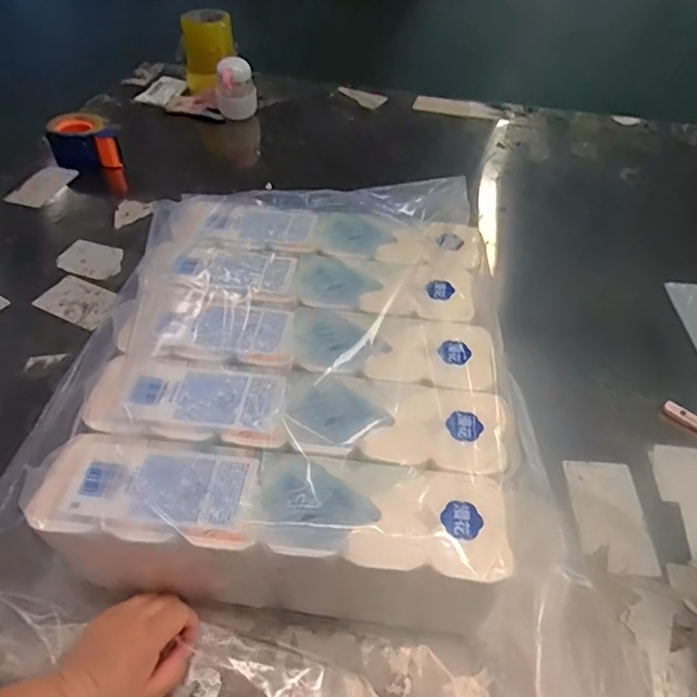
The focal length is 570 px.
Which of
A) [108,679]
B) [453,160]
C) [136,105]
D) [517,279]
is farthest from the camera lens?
[136,105]

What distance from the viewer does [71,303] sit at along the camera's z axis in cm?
79.2

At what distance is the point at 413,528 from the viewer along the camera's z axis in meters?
0.450

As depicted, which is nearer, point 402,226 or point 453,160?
point 402,226

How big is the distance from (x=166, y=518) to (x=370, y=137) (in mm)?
857

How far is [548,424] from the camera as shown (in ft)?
2.197

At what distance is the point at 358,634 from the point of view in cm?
51.7

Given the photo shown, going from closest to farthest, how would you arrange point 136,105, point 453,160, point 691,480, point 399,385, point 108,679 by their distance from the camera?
1. point 108,679
2. point 399,385
3. point 691,480
4. point 453,160
5. point 136,105

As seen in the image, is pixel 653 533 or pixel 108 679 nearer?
pixel 108 679

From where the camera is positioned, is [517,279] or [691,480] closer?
[691,480]

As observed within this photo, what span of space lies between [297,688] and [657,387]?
0.540 m

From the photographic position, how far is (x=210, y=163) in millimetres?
1192

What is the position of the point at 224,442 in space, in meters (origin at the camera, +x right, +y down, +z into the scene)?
(-0.110, 0.084, 0.504)

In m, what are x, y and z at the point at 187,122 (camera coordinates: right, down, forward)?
(-0.349, -0.490, 1.226)

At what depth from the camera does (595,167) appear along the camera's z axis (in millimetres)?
1103

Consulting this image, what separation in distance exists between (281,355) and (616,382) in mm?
429

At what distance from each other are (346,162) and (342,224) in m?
0.390

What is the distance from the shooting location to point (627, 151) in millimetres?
1158

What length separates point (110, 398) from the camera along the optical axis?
533 mm

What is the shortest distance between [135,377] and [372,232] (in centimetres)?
33.4

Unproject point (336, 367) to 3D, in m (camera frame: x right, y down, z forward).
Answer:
(-0.011, 0.018, 0.536)

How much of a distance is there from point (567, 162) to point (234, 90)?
694 mm

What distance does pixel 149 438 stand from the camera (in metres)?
0.506
